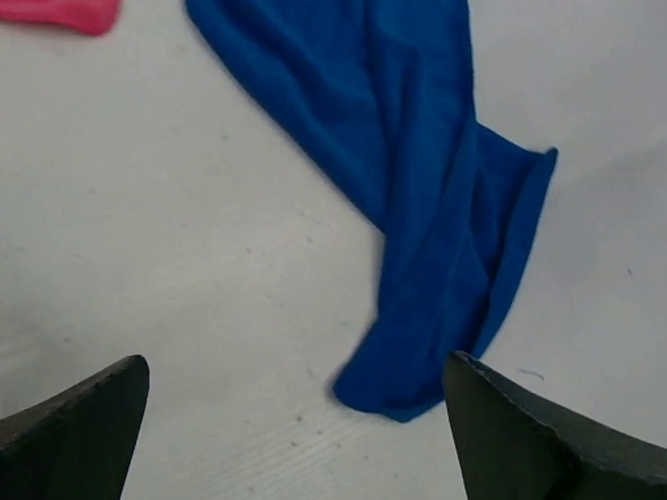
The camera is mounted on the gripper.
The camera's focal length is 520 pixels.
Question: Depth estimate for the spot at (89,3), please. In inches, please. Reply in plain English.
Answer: The spot at (89,3) sits about 12.8 in away.

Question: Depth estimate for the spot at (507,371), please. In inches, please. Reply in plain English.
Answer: The spot at (507,371) sits about 14.8 in away.

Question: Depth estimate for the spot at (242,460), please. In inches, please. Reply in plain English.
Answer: The spot at (242,460) sits about 12.0 in away.

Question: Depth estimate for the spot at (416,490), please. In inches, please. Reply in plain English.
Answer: The spot at (416,490) sits about 13.2 in away.

